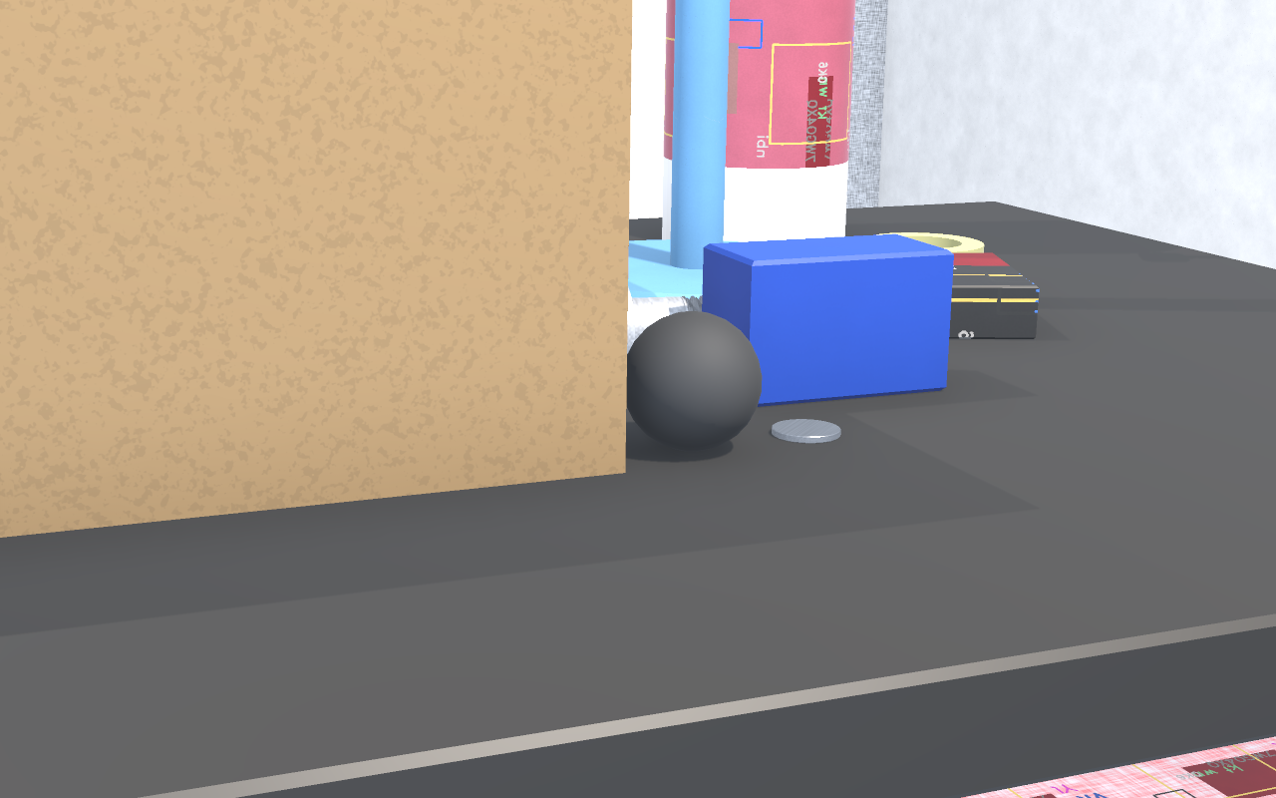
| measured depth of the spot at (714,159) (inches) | 28.8 |
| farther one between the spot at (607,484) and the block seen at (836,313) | block seen at (836,313) |
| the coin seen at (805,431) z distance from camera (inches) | 21.6 |
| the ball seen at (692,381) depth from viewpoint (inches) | 20.1 |
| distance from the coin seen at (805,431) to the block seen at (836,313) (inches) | 2.1 |
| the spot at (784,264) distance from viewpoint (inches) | 22.6 |
